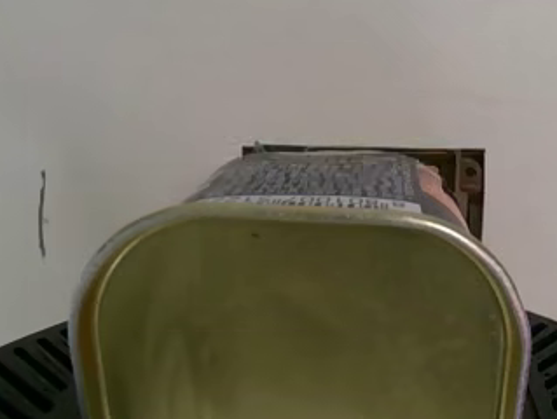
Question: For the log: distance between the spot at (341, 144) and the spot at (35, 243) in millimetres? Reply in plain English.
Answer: My estimate is 87 mm.

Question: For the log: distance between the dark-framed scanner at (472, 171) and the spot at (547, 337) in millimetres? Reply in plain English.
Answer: My estimate is 57 mm.

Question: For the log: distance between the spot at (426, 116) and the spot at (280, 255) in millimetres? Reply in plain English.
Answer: My estimate is 83 mm.

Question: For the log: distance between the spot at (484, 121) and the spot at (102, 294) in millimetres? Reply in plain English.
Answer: My estimate is 100 mm.

